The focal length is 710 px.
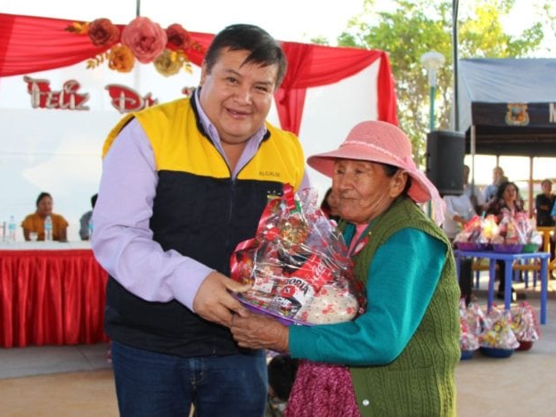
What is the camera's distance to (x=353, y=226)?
1955mm

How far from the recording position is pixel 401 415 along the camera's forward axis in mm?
1685

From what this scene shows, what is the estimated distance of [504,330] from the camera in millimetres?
5889

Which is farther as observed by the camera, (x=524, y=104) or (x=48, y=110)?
(x=524, y=104)

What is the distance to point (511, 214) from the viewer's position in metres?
7.81

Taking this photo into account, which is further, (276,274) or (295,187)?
(295,187)

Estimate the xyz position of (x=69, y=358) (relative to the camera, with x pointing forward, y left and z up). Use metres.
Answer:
(5.57, 1.65, -1.19)

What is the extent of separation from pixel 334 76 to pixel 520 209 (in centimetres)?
322

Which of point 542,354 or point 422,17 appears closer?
point 542,354

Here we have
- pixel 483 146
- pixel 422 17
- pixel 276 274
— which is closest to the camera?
pixel 276 274

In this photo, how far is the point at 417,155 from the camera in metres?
25.5

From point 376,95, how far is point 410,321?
8259 mm

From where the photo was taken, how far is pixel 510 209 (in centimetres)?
928

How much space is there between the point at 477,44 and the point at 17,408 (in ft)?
68.3

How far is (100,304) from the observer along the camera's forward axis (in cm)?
611

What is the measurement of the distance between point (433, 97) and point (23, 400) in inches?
308

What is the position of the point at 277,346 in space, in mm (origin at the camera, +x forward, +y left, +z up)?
(1602, 1, -312)

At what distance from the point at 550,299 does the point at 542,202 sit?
2.52 meters

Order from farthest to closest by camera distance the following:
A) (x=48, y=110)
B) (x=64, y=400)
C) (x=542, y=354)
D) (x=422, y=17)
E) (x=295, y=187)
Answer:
(x=422, y=17)
(x=48, y=110)
(x=542, y=354)
(x=64, y=400)
(x=295, y=187)

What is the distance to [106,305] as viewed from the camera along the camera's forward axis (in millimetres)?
1867

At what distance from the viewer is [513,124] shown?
1027 cm

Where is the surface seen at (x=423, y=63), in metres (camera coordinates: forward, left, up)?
(11.52, -2.37, 2.35)

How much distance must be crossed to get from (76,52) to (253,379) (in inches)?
265
